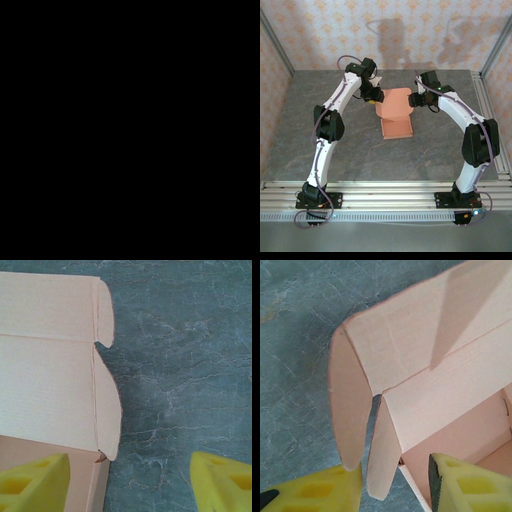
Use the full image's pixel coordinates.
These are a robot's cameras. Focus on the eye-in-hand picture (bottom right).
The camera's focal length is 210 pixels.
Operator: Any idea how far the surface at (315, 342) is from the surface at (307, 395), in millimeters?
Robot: Around 44 mm, point to point.
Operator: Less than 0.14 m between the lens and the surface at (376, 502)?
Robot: No.
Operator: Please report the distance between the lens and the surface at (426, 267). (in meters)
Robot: It's 0.179 m away.
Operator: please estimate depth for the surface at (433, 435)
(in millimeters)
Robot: Looks like 222 mm.
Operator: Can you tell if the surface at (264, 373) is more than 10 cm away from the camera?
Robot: Yes.
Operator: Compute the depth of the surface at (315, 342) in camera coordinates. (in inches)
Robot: Looks like 6.6 in.
